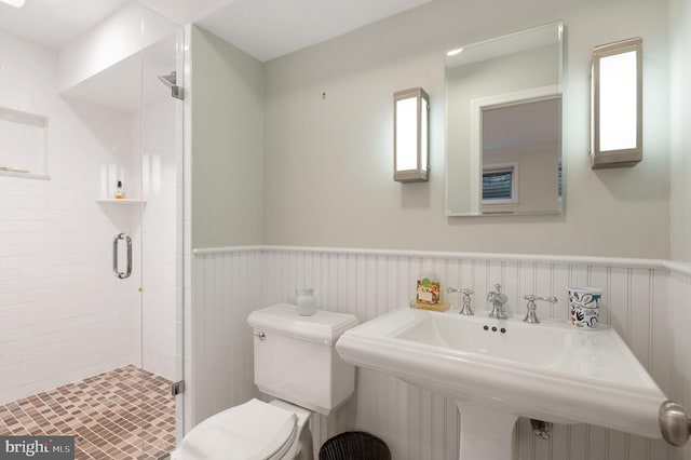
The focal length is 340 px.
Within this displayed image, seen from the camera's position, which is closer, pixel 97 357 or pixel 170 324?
pixel 170 324

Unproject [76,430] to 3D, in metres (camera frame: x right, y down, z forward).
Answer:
(-1.59, 1.19, 1.99)

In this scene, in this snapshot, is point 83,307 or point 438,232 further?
point 83,307

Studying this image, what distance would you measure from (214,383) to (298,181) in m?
1.18

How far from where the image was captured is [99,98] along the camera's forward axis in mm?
2570

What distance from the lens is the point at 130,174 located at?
2.52 meters

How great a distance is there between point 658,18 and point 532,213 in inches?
29.5

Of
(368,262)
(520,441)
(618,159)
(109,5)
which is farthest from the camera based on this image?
(109,5)

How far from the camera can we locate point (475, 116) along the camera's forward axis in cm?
143

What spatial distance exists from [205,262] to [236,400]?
80 centimetres

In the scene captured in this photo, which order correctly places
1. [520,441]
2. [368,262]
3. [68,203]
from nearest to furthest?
[520,441], [368,262], [68,203]

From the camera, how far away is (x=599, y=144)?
3.76 ft

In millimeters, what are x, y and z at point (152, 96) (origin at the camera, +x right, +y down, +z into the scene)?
(-972, -673, 1692)

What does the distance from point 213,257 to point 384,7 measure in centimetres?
150

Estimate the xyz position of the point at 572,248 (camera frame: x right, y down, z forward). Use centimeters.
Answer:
(85, 7, 126)

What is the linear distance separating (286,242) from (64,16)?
198 cm

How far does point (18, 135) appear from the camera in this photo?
89.1 inches

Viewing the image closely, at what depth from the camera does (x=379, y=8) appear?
5.22 ft

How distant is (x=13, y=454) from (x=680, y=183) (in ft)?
10.3

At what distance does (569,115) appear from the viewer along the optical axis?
4.17ft

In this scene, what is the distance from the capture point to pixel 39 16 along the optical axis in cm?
207

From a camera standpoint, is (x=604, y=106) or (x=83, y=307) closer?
(x=604, y=106)

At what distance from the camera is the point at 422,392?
1.52 metres
